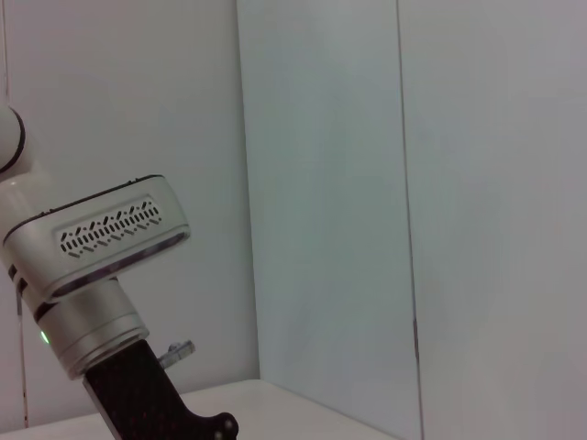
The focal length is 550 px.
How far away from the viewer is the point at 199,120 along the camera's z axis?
3.096ft

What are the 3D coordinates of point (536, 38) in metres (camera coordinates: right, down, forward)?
(0.201, -0.157, 0.478)

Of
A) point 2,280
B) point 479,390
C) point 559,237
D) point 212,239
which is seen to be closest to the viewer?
point 559,237

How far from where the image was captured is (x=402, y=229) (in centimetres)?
63.7

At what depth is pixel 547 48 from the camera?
1.540 feet

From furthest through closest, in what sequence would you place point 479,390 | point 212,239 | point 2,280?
1. point 212,239
2. point 2,280
3. point 479,390

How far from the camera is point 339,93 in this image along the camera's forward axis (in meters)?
0.718

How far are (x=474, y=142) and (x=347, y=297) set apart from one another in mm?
285

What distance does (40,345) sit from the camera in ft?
2.644

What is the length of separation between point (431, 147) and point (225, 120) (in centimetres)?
47.5

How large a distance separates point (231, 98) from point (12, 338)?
50.9cm

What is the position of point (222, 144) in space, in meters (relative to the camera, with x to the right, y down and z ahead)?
(-0.134, -0.136, 0.962)

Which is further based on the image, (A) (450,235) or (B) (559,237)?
(A) (450,235)

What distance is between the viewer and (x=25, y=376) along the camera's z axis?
79.2 cm

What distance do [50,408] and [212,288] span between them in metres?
0.296

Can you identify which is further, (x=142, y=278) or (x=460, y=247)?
(x=142, y=278)

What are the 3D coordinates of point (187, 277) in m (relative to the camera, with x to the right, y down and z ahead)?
(-0.187, 0.091, 0.927)

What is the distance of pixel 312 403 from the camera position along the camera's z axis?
2.682 feet

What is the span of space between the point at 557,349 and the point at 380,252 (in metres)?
0.237

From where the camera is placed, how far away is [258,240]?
37.00 inches

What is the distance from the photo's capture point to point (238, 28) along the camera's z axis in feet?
3.203

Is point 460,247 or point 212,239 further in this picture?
point 212,239

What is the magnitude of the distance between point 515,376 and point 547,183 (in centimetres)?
18.3
